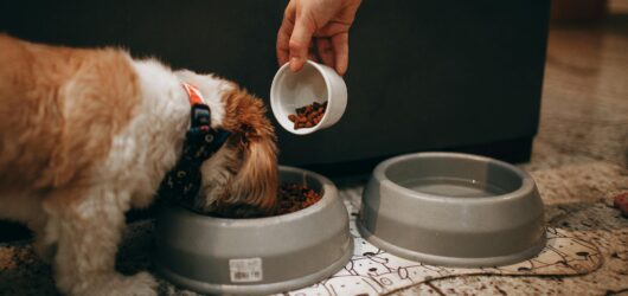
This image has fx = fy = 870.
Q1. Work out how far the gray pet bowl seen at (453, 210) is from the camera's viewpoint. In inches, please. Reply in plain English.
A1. In camera coordinates, the gray pet bowl seen at (453, 210) has a depth of 37 in.

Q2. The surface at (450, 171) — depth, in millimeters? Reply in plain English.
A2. Along the camera's viewing axis, the surface at (450, 171) is 1096 mm out.

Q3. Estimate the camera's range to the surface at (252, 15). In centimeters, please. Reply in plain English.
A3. The distance between the lens and the surface at (252, 15) is 105 cm.

